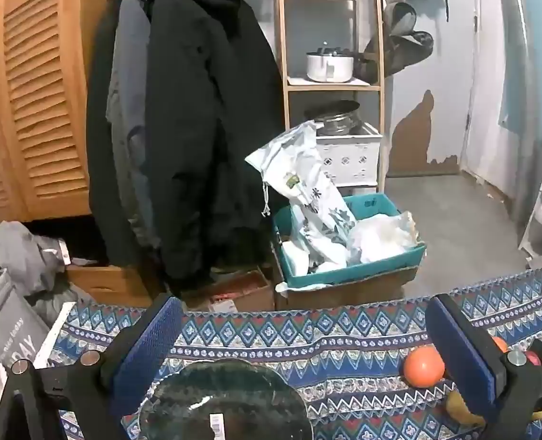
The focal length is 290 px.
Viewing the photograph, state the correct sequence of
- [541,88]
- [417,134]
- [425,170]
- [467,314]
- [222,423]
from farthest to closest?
[425,170], [417,134], [541,88], [467,314], [222,423]

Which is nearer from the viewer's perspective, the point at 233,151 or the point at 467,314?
the point at 467,314

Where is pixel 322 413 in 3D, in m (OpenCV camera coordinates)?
(0.065, 0.275, 0.345)

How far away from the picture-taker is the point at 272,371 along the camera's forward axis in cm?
37.8

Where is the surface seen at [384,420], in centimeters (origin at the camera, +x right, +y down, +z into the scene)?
(14.8, 28.2, 31.6)

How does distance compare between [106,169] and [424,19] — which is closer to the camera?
[106,169]

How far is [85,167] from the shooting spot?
2.177ft

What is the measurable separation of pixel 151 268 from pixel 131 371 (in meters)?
0.93

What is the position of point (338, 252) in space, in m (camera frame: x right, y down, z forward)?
(0.161, 0.078, 0.689)

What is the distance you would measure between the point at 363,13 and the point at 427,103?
0.90 metres

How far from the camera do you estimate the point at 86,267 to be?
864 mm

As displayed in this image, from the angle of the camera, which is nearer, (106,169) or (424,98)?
(106,169)

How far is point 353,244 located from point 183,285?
56.5 centimetres

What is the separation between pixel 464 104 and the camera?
148.0cm

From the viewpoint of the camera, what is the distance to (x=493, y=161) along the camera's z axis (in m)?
1.44

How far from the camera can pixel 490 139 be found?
141.6 cm

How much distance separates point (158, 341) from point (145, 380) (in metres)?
0.02

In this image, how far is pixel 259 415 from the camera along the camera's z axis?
0.36 metres

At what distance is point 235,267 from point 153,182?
1.491ft

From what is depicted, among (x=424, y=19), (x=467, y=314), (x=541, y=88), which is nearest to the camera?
(x=467, y=314)

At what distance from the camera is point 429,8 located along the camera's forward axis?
1.16 metres

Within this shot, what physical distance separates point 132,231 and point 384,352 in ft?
2.03

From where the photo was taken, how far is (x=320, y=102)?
1.02 m
